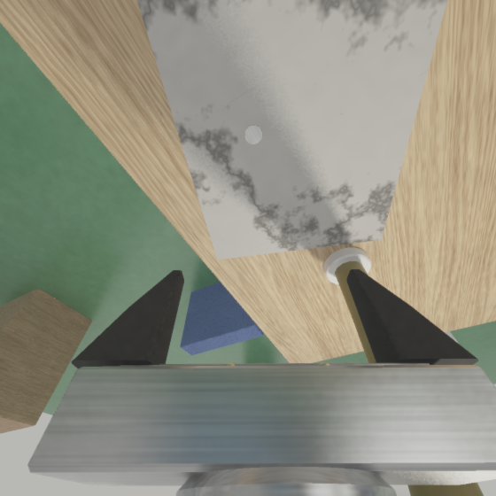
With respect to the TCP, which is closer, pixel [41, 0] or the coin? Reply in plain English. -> My pick is the coin.
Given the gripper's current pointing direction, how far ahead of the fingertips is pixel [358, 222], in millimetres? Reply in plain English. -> About 263 millimeters along the axis.
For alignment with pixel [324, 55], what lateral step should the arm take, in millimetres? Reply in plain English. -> About 81 millimeters right, I think.
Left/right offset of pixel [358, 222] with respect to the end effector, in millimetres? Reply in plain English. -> About 192 millimeters right, I think.
